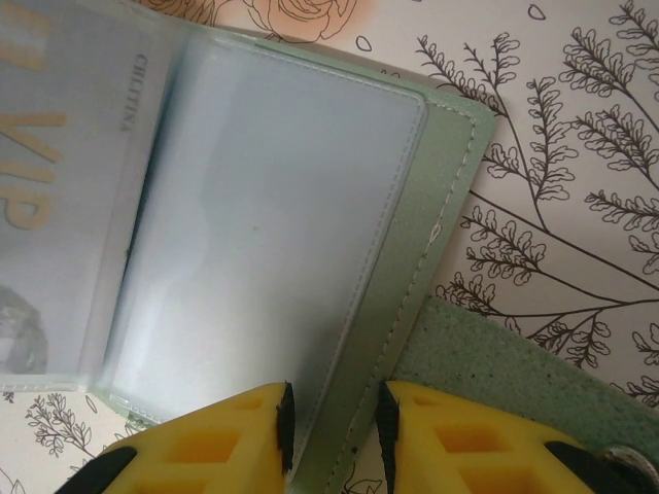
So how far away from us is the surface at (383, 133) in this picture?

The camera is 89 millimetres from the surface at (383, 133).

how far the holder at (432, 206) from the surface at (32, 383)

About 109 millimetres, straight-line.

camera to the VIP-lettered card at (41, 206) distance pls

Its depth is about 93 millimetres.

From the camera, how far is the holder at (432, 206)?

Depth: 88 millimetres.

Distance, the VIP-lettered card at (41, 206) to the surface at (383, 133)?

About 81 millimetres apart.

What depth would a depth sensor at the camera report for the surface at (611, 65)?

Its depth is about 82 millimetres.

